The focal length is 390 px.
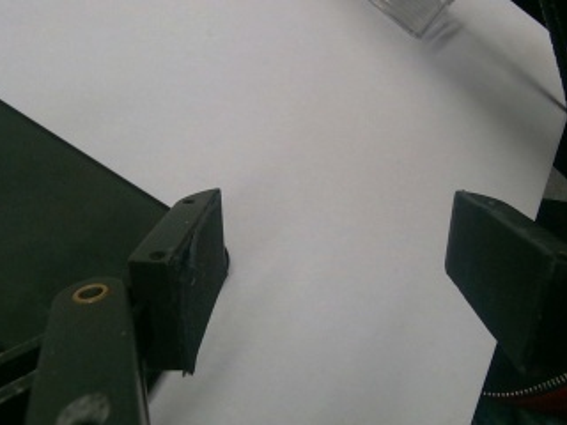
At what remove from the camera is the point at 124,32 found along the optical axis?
0.729ft

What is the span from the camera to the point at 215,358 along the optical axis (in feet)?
0.511

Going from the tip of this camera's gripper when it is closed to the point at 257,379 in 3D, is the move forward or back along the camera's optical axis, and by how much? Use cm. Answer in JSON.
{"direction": "forward", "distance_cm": 4.6}

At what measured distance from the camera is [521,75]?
14.78 inches

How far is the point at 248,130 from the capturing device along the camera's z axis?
0.720 feet

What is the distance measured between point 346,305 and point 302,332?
1.09 inches

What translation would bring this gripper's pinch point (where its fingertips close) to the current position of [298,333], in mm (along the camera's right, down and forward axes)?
(-7, 52, 61)

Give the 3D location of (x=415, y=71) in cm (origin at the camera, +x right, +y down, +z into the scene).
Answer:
(10.8, -11.5, 31.0)

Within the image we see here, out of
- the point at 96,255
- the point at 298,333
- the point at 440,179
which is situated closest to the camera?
the point at 96,255

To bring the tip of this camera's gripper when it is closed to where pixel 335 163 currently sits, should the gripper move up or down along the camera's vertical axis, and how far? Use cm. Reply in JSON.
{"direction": "up", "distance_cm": 3.1}

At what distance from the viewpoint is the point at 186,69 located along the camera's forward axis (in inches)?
8.87

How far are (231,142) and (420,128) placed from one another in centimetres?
14.6

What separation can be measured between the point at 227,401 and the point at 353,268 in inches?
3.47

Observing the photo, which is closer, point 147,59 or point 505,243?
point 505,243

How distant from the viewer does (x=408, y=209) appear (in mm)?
233

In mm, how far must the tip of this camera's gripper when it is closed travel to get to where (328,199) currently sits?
106

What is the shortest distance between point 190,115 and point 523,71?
1.158 feet

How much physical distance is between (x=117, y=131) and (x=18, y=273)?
81mm

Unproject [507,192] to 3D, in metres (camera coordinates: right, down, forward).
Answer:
(0.166, -0.015, 0.277)

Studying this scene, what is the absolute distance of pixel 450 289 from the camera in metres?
0.214

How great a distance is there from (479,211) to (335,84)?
0.196 m

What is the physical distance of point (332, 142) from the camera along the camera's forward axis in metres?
0.238

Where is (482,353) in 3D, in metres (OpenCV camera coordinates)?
(0.107, 0.076, 0.201)

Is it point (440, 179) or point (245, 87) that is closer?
point (245, 87)

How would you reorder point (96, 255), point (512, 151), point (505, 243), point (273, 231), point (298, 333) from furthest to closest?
point (512, 151), point (273, 231), point (298, 333), point (96, 255), point (505, 243)

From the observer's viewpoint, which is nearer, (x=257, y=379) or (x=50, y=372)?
(x=50, y=372)

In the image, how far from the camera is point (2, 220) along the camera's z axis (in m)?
0.144
